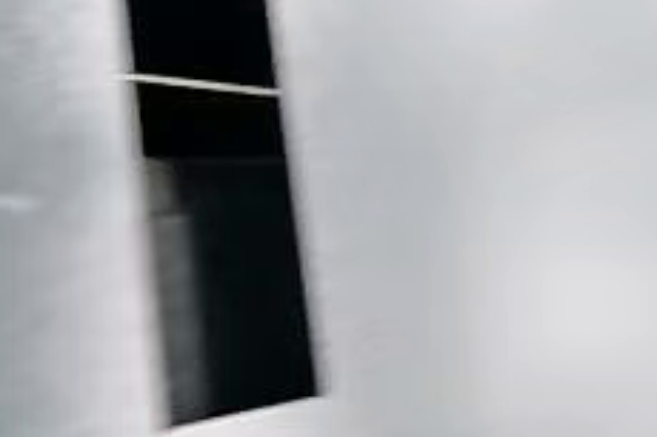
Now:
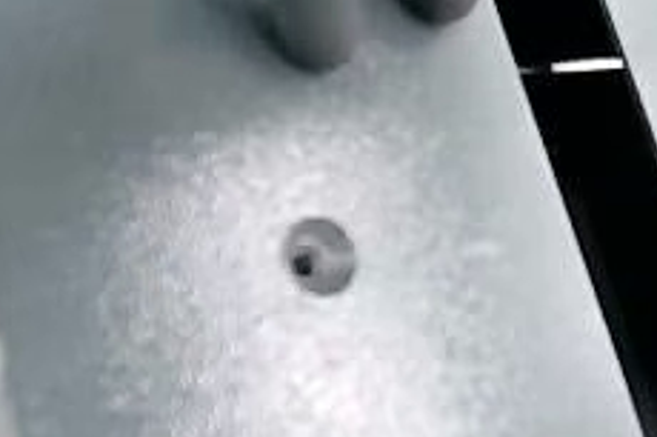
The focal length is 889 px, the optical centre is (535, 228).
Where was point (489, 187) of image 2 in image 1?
[35, 149]
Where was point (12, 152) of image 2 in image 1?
out of view
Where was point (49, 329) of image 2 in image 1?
out of view
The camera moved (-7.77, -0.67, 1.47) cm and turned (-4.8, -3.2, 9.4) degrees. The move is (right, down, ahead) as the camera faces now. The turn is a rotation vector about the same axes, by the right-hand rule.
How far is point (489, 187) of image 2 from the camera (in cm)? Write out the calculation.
Match in image 1: (35, 149)
Lens distortion: small
Corrected for the turn = (35, 149) rotated by (4.8, 3.2, -9.4) degrees = (83, 154)
Shift in x = 83 - 489 = -406 px
Pixels from centre = 83 - 535 = -452 px
Depth = (focal length · move right - pixels from centre · move ahead) / shift = (889 · (-7.77) - (-452) · 1.47) / (-406) = (-6907.53 - (-664.44)) / (-406) = -6243.09 / (-406) = 15.4 cm
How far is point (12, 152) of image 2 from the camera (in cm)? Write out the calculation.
Match in image 1: out of view, so can't triangulate
Estimated depth ≈ 11.3 cm
